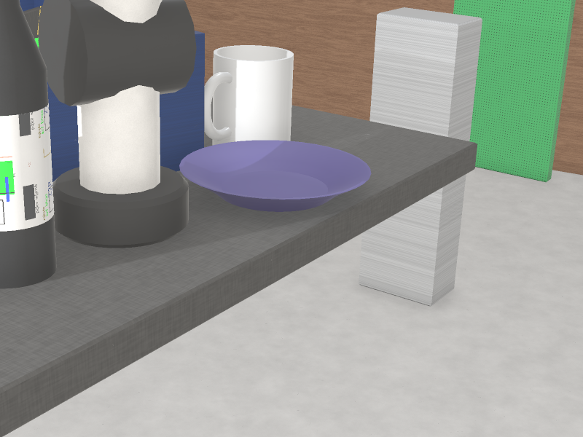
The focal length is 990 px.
### Distance, point column 323, row 156 to the plate at column 275, row 173 in millimeters?
about 47 millimeters

### Could you estimate how far the mug at column 249, row 94 is from the camera in millimeters?
about 902 millimeters

### If I'm looking through this camera, how far away is point column 323, row 156 in millimeters?
about 882 millimeters

### How far away from the viewer does the plate at column 275, row 173 sit in millimeters?
about 871 millimeters

### The mug at column 249, row 94 and point column 98, row 280: distance in millimeters?
about 302 millimeters

### Estimate the camera's range to point column 98, row 280. Use millimeters.
about 659 millimeters

